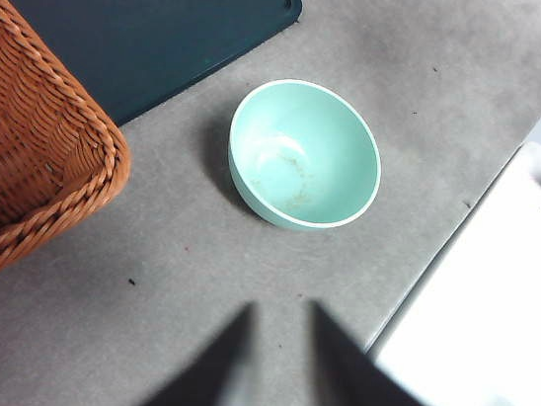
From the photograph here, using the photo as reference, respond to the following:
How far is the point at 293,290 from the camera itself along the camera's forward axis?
13.45 inches

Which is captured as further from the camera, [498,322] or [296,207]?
[498,322]

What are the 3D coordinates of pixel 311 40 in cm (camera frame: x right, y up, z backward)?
(4.1, 16.1, -44.5)

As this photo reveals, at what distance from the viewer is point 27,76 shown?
11.04 inches

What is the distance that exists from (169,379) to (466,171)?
344 millimetres

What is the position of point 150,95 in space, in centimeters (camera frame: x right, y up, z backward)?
(-9.4, 8.4, -35.6)

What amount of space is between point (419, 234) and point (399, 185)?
0.050 metres

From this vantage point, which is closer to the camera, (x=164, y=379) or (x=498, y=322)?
(x=164, y=379)

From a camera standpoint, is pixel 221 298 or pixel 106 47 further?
pixel 106 47

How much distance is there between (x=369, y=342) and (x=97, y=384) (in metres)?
0.196

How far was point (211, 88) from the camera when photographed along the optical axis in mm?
384

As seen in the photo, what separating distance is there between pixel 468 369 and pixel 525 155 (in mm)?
259

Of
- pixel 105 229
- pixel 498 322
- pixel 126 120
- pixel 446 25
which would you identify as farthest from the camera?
pixel 446 25

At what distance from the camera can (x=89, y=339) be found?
0.927ft

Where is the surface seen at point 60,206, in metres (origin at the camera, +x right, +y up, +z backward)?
(-0.113, -0.002, -0.247)

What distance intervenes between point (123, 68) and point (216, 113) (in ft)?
0.257

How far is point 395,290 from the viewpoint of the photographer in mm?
372

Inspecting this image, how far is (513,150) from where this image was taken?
1.611 feet

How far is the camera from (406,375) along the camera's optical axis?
346 millimetres

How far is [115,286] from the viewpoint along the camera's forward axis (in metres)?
0.299

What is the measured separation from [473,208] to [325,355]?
0.399 m

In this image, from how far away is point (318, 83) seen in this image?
42.9cm

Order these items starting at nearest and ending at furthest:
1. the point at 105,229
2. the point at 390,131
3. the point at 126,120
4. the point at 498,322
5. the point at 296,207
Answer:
the point at 105,229, the point at 126,120, the point at 296,207, the point at 498,322, the point at 390,131
